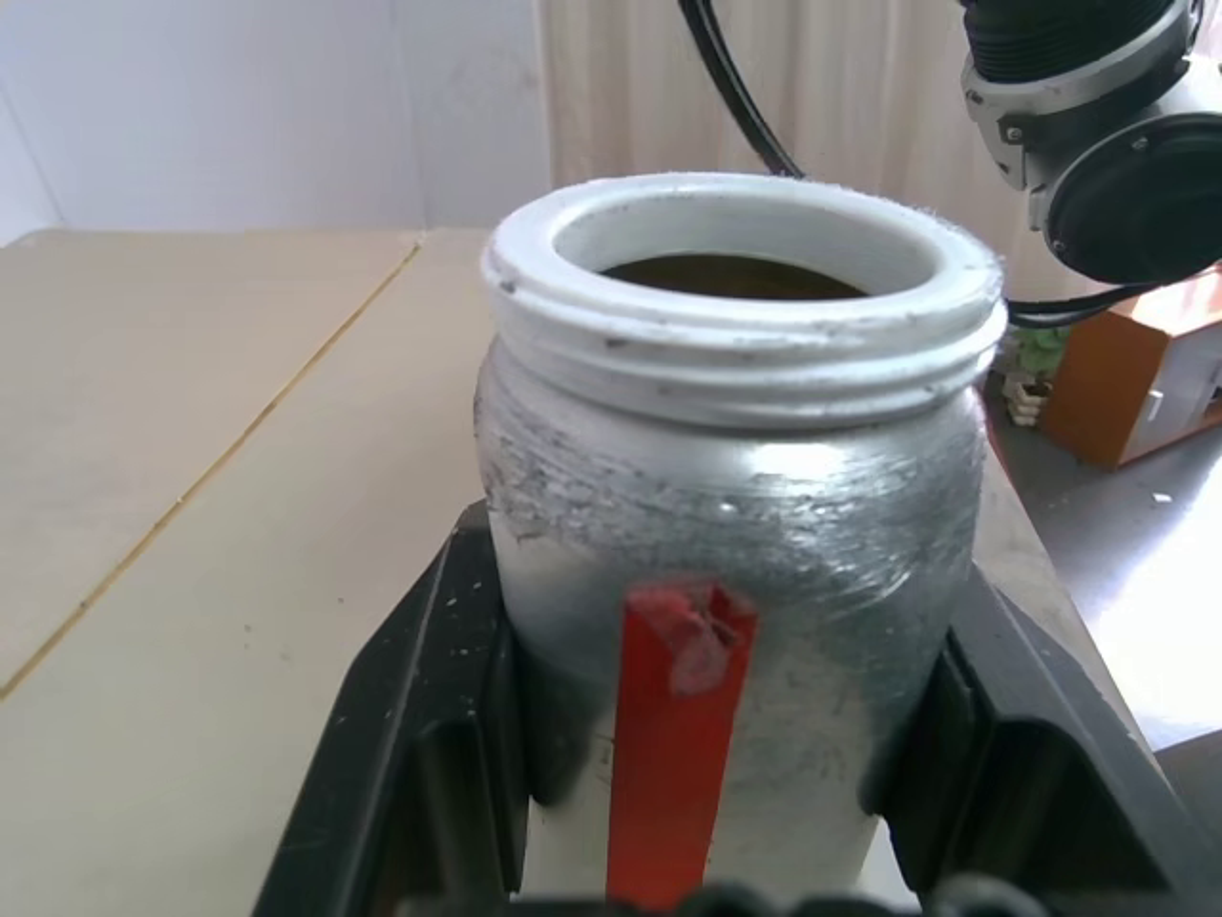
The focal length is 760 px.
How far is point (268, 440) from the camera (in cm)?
38.0
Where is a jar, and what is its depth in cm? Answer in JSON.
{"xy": [728, 405], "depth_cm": 5.1}
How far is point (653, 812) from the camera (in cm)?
6.4
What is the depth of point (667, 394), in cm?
5.1
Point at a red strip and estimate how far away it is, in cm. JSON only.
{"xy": [669, 831], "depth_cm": 6.5}
